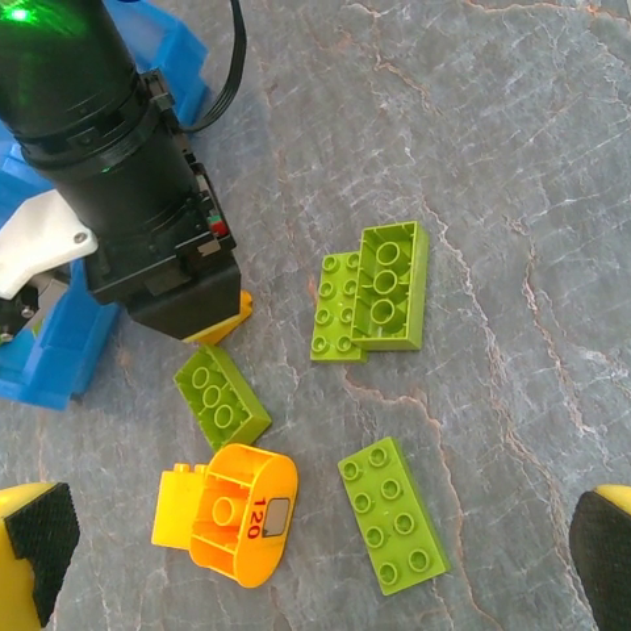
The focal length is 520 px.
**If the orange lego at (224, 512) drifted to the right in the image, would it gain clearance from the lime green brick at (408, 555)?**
no

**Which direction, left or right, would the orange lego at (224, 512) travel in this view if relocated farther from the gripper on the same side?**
left

